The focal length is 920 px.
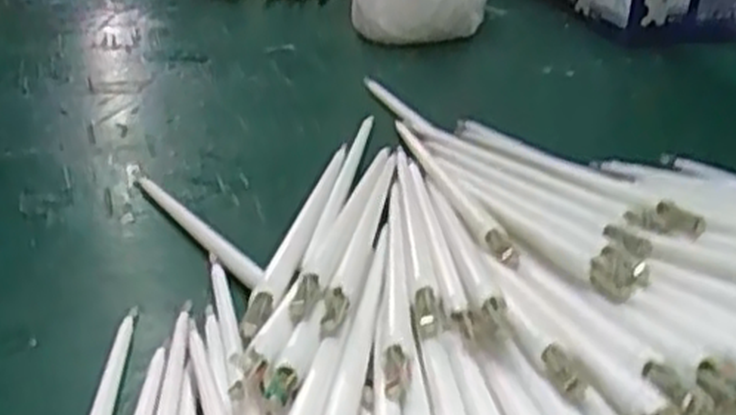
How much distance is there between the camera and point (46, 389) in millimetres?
343

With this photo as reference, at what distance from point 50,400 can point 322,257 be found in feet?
0.394

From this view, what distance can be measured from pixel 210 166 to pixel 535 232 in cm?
19.5

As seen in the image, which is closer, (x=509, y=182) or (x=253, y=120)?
(x=509, y=182)

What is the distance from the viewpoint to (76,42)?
0.668 metres

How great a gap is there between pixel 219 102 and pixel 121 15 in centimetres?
20.9

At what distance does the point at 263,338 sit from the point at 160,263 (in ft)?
0.343

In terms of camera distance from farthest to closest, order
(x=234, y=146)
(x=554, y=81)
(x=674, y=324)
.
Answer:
(x=554, y=81)
(x=234, y=146)
(x=674, y=324)

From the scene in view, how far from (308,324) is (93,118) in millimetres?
271

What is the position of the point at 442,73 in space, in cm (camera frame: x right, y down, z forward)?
(5.6, -10.1, 69.3)

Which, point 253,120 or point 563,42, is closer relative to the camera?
point 253,120

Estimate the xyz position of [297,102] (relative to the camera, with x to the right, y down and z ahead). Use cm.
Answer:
(-4.6, -6.9, 60.0)

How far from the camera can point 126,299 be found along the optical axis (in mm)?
395

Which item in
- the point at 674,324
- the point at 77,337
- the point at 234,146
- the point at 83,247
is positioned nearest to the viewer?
the point at 674,324

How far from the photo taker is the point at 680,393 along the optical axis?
28.8 centimetres

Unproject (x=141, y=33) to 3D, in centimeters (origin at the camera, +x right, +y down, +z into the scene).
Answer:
(-17.7, -13.6, 70.3)

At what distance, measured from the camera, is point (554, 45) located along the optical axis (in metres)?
0.734

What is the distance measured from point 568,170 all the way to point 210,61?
308 mm

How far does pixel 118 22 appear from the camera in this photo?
720 mm

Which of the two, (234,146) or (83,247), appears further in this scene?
(234,146)

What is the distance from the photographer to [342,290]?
0.366 metres

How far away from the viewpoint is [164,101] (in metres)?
0.592

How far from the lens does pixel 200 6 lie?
0.792 metres
